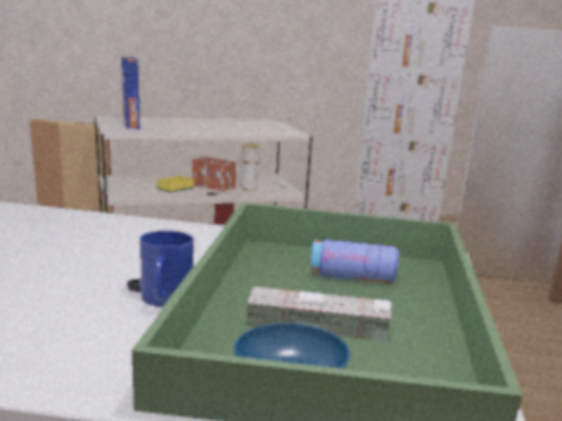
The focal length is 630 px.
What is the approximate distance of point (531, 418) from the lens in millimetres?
2089

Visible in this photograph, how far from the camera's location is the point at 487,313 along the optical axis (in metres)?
0.786

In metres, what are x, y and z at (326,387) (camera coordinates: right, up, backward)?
(0.047, -0.182, -0.627)

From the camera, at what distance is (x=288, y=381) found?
0.632 metres

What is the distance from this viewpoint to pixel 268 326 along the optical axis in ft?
2.606

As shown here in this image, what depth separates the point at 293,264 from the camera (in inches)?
44.03

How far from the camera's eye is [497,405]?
60.7 centimetres

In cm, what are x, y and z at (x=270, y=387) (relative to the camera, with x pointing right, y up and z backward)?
(-1.1, -18.4, -63.6)

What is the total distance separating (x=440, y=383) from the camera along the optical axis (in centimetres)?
61.4

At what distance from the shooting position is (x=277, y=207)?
1201 mm

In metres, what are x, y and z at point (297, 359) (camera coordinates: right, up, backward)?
(0.021, -0.190, -0.781)

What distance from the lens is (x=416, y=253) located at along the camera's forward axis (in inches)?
46.70

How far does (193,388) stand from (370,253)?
46.5 cm
